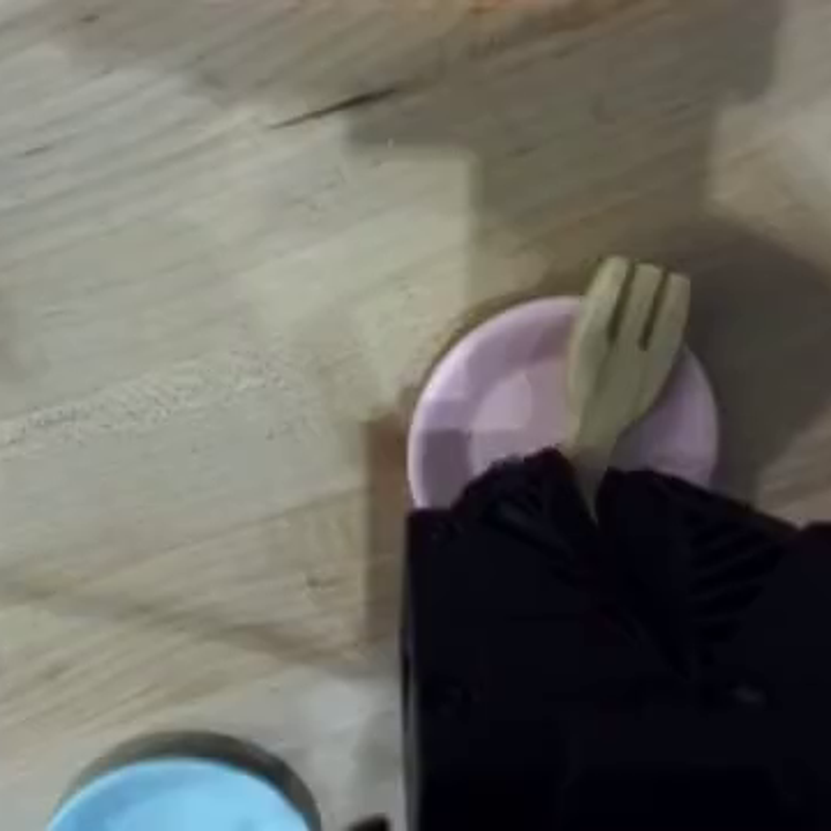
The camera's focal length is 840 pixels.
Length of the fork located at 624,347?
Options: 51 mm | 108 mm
51 mm
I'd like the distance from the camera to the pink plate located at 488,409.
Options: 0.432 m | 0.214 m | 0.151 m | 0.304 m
0.214 m
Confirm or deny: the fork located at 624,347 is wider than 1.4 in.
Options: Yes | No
No
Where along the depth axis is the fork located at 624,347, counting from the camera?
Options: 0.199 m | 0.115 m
0.199 m
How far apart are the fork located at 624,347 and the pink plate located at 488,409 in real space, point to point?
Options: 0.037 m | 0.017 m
0.037 m
